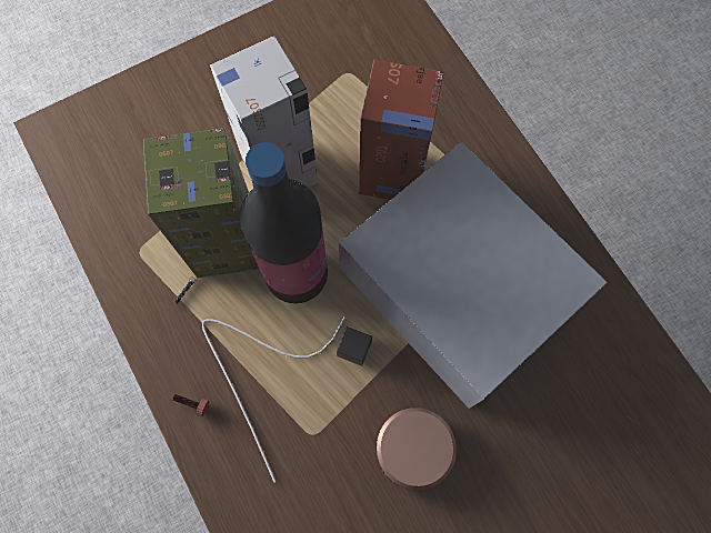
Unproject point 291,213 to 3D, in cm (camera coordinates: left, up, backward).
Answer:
(5.6, 4.6, -59.1)

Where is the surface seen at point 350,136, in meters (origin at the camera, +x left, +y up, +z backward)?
(0.006, 0.167, -0.866)

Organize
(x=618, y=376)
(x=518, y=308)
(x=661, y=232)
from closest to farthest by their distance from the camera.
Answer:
(x=518, y=308)
(x=618, y=376)
(x=661, y=232)

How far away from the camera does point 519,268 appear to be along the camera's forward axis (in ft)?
2.346

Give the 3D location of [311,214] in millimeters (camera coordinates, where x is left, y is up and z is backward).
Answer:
(40, 47, -617)

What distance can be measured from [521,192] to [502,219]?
0.128m

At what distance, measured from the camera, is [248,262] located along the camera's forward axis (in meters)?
0.783

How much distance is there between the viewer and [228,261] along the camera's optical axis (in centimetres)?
76.9

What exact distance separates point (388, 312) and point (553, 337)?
0.199m

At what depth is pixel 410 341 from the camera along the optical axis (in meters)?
0.770

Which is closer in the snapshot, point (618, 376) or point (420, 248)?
point (420, 248)

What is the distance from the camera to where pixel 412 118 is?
0.665 meters

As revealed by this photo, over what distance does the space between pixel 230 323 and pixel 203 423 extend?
11.7 centimetres

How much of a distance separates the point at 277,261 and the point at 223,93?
173 millimetres

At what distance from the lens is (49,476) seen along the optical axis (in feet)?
4.475

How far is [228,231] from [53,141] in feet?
1.109

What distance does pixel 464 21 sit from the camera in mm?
1694

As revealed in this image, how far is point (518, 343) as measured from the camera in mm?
691

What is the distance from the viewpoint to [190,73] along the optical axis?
894mm

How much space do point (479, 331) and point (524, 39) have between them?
3.956 feet

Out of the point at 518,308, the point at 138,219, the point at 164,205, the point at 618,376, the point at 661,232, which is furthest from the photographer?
the point at 661,232

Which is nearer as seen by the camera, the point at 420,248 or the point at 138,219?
the point at 420,248
